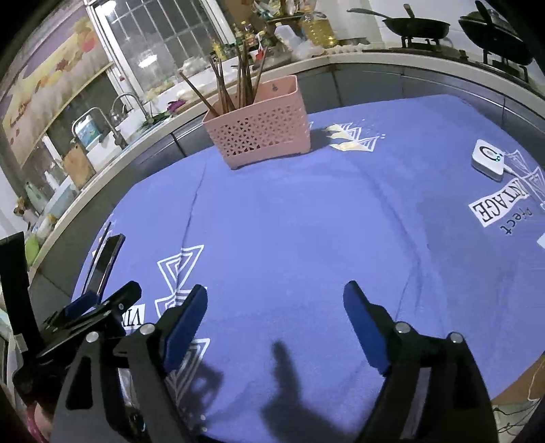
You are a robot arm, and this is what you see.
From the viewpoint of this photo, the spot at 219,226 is 276 mm away.
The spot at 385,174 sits 236 mm from the camera.
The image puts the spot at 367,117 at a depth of 360 mm.
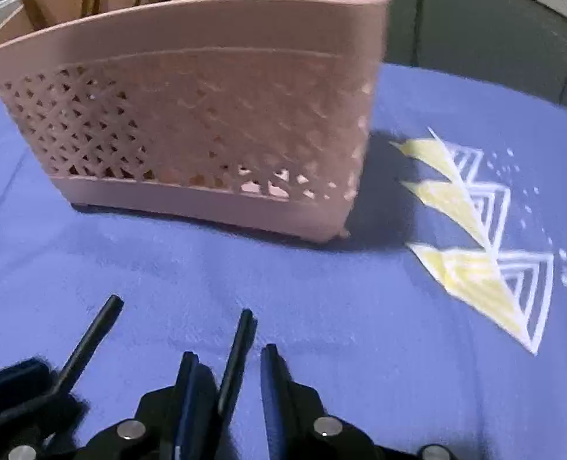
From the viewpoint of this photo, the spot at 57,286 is 144 mm away.
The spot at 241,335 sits 129 mm from the camera.
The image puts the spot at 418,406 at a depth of 113 mm.
